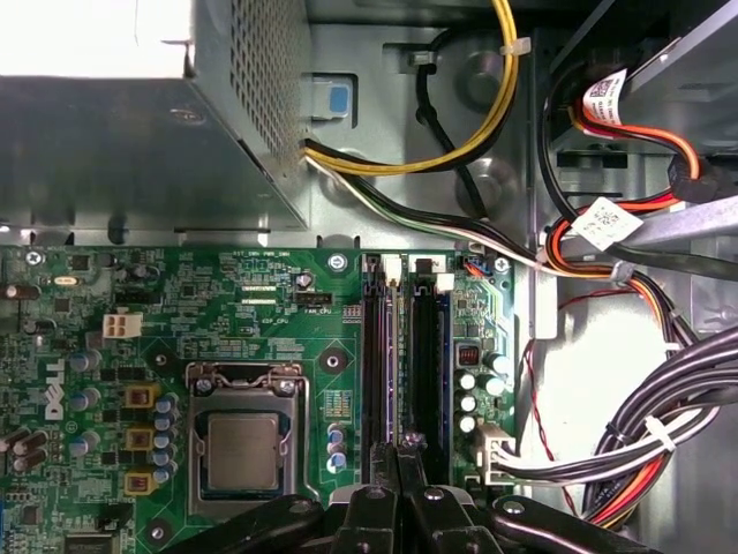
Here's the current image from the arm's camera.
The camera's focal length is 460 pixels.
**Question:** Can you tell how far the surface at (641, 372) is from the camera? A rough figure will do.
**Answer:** 220 millimeters

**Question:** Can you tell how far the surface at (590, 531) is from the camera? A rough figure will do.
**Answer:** 88 millimeters

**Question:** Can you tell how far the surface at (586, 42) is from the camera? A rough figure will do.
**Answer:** 176 millimeters

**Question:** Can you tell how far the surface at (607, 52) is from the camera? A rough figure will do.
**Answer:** 145 millimeters

